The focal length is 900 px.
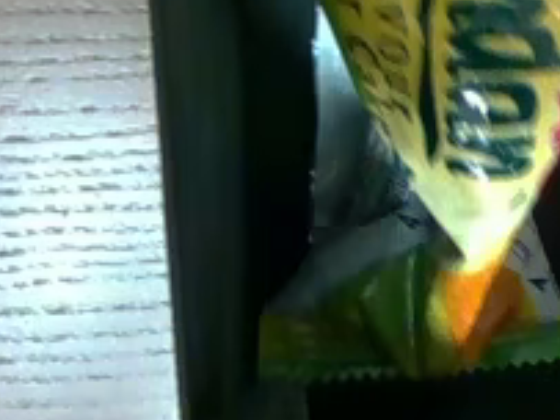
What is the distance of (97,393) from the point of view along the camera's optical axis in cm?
18.4

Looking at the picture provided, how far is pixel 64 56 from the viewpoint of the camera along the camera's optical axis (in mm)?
157

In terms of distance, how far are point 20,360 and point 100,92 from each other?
0.053 meters

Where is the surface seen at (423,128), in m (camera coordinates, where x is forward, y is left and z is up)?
(0.111, -0.018, 0.010)

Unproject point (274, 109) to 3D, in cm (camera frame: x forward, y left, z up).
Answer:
(15.2, 0.1, 1.7)

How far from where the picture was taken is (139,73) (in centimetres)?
15.8

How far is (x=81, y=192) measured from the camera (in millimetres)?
167

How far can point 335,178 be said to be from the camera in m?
0.151

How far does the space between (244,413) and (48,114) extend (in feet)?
0.294

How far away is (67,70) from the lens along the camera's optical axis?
0.158 m

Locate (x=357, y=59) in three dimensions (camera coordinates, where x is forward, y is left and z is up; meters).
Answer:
(0.111, -0.010, 0.019)

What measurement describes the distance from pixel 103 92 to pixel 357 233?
0.049 m

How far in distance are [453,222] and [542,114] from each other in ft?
0.066

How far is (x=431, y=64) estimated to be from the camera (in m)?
0.105

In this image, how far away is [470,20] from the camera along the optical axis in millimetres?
100

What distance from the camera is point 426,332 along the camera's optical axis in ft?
0.458
